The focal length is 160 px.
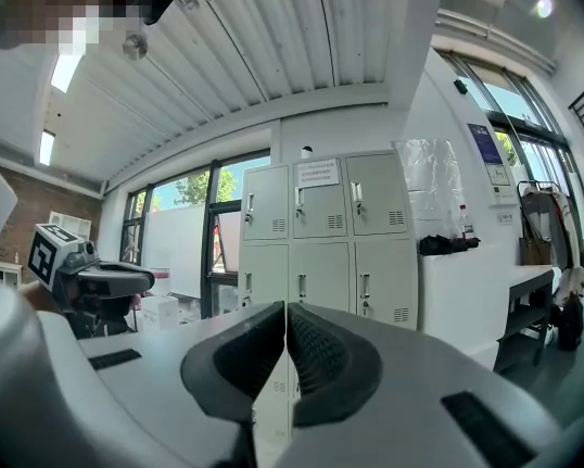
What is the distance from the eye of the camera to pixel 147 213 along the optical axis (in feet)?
7.732

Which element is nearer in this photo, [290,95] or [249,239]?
[249,239]

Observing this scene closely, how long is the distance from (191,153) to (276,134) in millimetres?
1227

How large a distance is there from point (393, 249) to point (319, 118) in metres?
1.473

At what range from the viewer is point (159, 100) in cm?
116.1

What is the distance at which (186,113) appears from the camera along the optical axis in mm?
1465

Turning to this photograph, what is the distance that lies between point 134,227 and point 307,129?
3.559 metres

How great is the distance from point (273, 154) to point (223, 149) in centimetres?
80.4

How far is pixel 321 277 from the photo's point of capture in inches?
30.78

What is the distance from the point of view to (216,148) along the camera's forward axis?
1.770 meters

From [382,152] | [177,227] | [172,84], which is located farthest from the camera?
[177,227]

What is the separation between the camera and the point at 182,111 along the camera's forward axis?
4.662ft

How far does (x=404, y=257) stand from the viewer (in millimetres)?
698

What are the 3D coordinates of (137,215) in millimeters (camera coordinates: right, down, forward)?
(-3098, -306, 2502)

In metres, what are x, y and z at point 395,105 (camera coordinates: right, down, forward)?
(1.105, -1.302, 1.255)

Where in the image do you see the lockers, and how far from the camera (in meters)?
(325, 234), 0.808 meters

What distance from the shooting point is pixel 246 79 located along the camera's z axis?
3.931 ft

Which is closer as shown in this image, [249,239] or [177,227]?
[249,239]
